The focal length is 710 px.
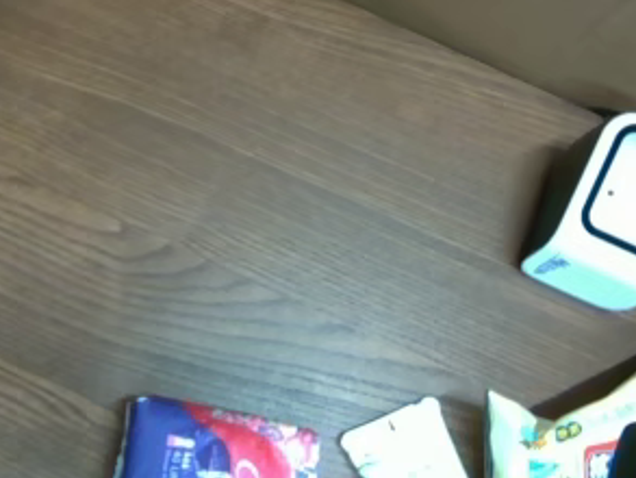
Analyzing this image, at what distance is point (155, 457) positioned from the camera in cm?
42.3

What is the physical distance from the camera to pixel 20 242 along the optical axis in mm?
488

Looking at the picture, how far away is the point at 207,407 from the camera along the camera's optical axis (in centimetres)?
44.7

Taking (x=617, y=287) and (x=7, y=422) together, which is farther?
(x=617, y=287)

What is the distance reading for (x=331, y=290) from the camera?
1.757ft

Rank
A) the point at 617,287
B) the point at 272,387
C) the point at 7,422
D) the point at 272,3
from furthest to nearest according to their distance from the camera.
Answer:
1. the point at 272,3
2. the point at 617,287
3. the point at 272,387
4. the point at 7,422

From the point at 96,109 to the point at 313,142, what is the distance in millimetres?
171

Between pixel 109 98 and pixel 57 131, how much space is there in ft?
0.157

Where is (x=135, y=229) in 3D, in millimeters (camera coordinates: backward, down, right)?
(-511, -7, -135)

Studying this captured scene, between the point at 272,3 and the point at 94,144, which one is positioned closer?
the point at 94,144

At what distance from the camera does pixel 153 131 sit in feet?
1.745

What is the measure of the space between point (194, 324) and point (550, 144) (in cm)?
33.2

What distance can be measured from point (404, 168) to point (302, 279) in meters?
0.125

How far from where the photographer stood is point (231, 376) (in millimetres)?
502

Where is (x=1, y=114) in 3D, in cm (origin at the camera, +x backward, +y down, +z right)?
(-50.6, -9.4, -24.0)

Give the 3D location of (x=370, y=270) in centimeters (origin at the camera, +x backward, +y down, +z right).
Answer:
(-54.7, 2.4, 3.8)

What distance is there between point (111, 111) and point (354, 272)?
0.223 metres

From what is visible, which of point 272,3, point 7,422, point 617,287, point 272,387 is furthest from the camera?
point 272,3

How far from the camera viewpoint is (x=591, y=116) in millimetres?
629

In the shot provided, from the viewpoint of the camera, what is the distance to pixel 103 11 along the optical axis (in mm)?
545

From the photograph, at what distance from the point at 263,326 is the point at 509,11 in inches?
12.00

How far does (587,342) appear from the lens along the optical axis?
0.576m

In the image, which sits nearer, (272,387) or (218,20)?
(272,387)
